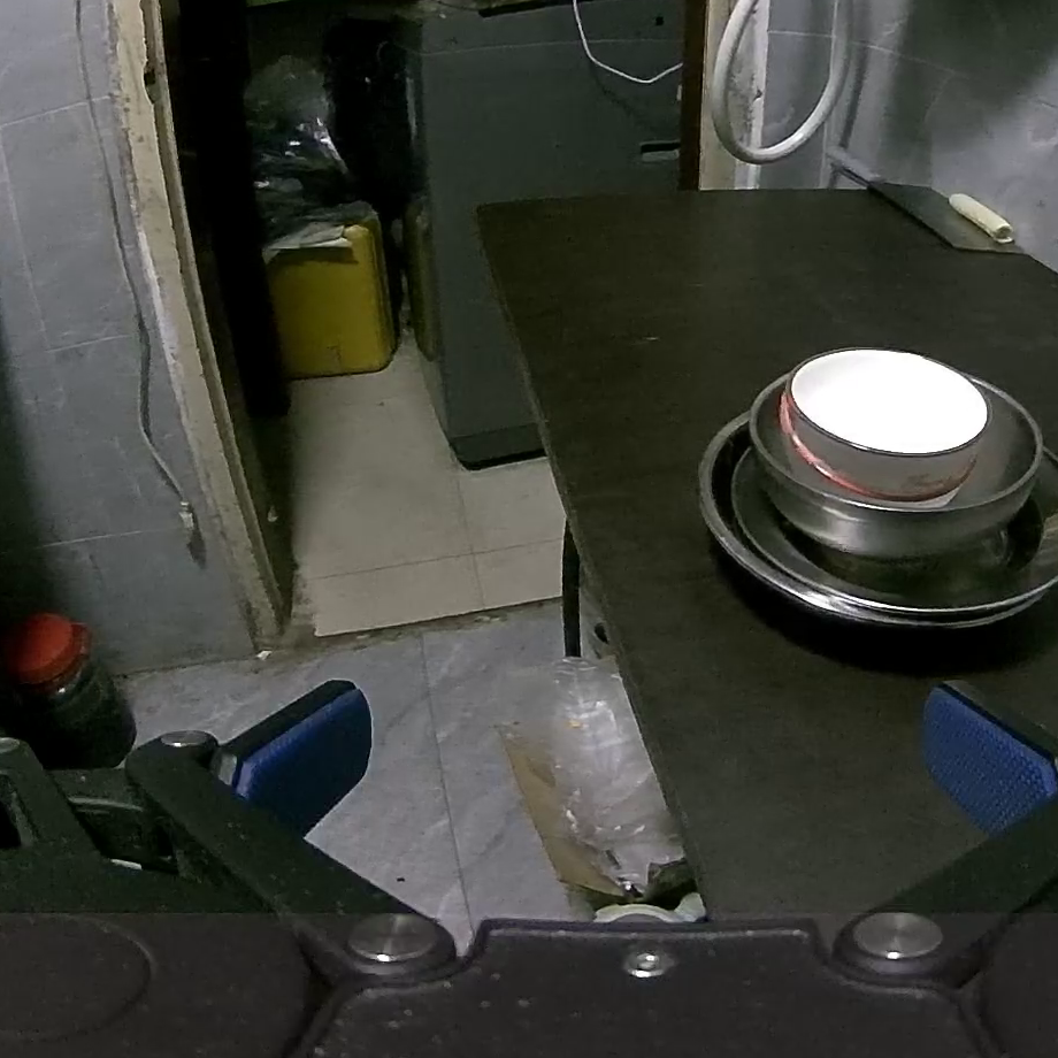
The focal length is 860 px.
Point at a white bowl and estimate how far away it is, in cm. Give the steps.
Location: (889, 423)
Edges: (788, 390), (976, 452)
Span in pixels = √((976 − 788)² + (452 − 390)²) = 198 px
True span ≈ 8.1 cm
Distance from the camera = focal length × true span / span in pixels = 860 × 8.1 / 198 = 35.2 cm
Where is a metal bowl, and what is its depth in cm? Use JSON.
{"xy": [844, 522], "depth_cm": 32.3}
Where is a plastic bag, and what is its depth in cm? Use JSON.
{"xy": [608, 787], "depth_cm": 72.3}
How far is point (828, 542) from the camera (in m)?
0.330
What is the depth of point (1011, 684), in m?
0.310
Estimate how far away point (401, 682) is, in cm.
125.4
